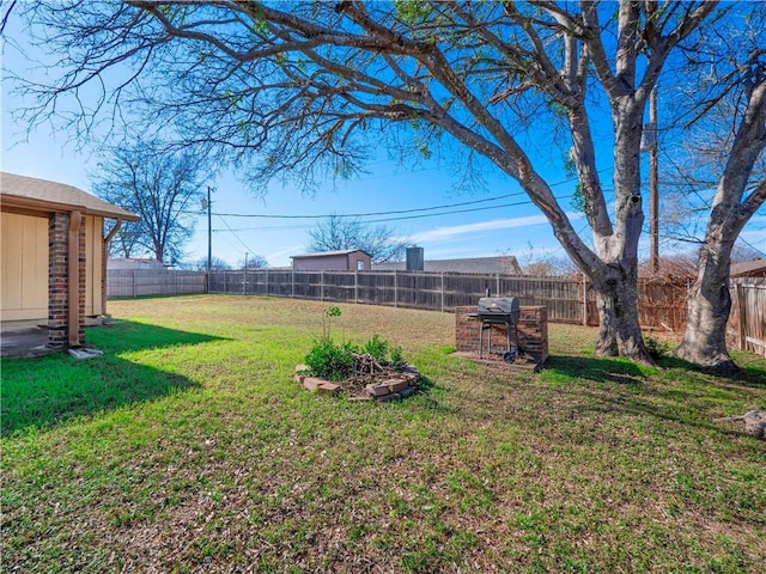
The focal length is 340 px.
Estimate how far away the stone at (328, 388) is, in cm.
367.8
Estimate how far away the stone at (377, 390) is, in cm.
361.1
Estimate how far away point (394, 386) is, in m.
3.766
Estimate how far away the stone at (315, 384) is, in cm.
384.0
